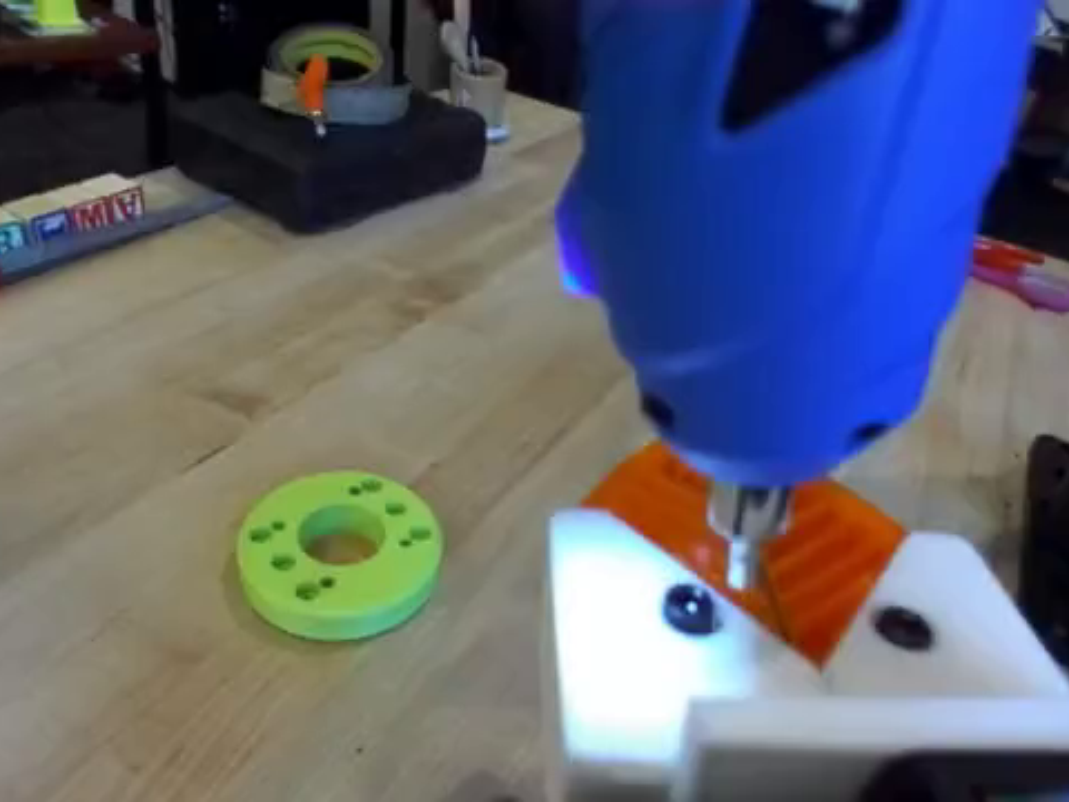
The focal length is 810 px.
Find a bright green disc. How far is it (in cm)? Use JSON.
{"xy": [332, 591], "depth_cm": 33.1}
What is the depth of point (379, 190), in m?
0.671
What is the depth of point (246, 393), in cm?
46.3
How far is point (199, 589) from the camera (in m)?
0.347
